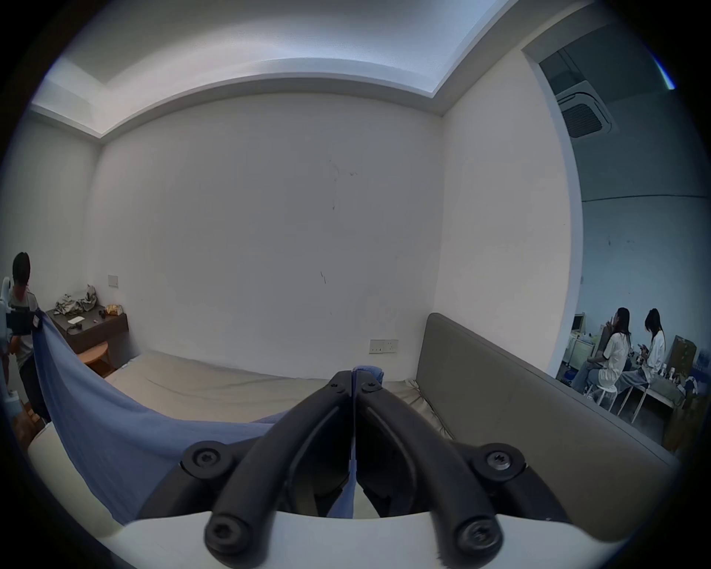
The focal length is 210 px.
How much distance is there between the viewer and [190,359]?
109.4 centimetres

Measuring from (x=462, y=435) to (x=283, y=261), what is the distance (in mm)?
1238

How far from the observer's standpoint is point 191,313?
1.06 metres

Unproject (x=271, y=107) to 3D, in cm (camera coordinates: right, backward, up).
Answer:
(-53.6, -95.5, 112.8)

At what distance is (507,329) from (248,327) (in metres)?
1.30

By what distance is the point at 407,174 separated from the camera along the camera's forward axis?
1.12m

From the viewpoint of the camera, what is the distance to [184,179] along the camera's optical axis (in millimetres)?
943

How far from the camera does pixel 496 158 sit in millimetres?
679

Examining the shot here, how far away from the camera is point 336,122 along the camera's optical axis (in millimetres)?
1026

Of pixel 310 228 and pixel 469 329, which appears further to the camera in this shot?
pixel 310 228

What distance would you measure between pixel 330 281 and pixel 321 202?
44.0 cm

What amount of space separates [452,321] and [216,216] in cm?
144.3

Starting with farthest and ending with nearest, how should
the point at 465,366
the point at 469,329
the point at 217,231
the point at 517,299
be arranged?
1. the point at 217,231
2. the point at 469,329
3. the point at 465,366
4. the point at 517,299

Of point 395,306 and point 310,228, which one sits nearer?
point 310,228

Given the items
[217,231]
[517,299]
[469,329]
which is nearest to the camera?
[517,299]

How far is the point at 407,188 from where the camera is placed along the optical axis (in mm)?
1132

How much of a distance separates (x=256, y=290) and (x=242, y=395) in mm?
591

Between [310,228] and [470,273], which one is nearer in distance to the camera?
[470,273]

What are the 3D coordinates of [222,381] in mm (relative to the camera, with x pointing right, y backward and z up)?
(-781, -992, -564)

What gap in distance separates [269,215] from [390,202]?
685 millimetres

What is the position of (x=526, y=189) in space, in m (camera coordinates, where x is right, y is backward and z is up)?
(0.624, -0.547, 0.347)

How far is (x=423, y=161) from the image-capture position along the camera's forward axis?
1.12 metres

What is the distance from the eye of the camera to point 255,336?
113.7 cm
